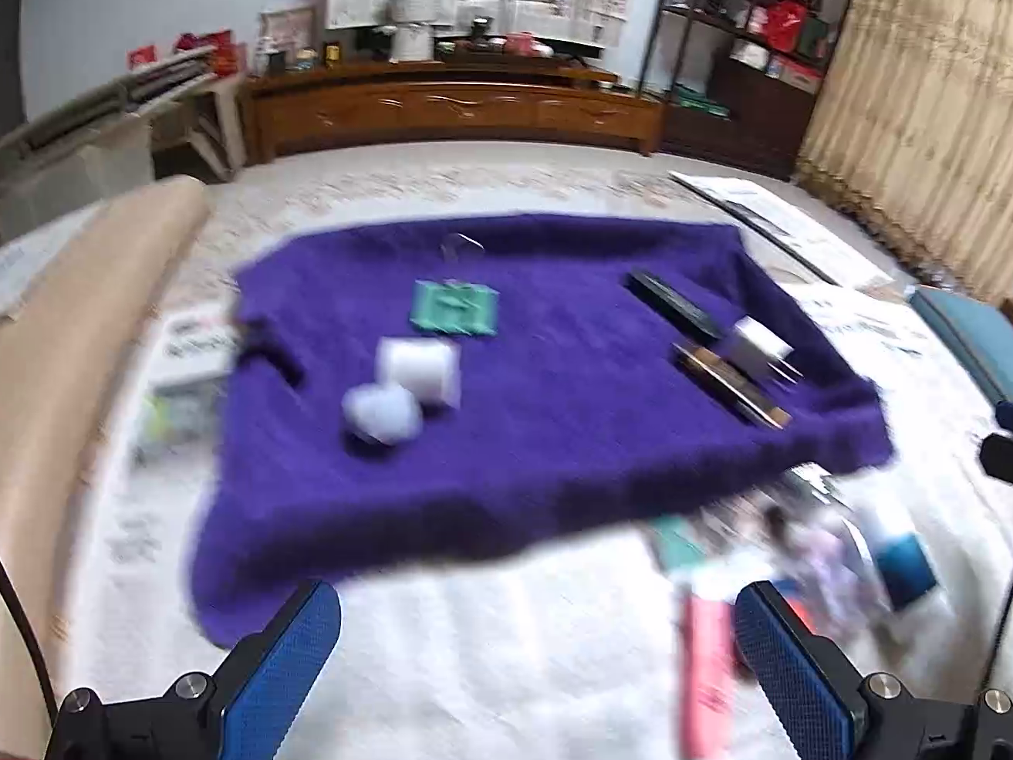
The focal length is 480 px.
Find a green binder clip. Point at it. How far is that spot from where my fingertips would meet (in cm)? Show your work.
Where the fingertips would meet: pixel (536, 574), depth ≈ 13.1 cm
Green binder clip: pixel (454, 308), depth ≈ 25.4 cm
Forward = object depth - fingertip depth = 25.4 - 13.1 = 12.3 cm
Right of the fingertips ≈ -4.6 cm
Down from the fingertips ≈ -11.4 cm
Total distance = sqrt(forward^2 + right^2 + down^2) = sqrt(12.3^2 + (-4.6)^2 + (-11.4)^2) = 17.4 cm
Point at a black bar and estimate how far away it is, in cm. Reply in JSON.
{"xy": [673, 298], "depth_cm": 29.9}
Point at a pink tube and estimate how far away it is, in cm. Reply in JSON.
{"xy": [704, 686], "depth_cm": 15.3}
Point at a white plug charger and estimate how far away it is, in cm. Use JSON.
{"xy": [755, 342], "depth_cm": 26.1}
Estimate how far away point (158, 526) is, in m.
0.166
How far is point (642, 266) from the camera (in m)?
0.334
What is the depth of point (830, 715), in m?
0.060
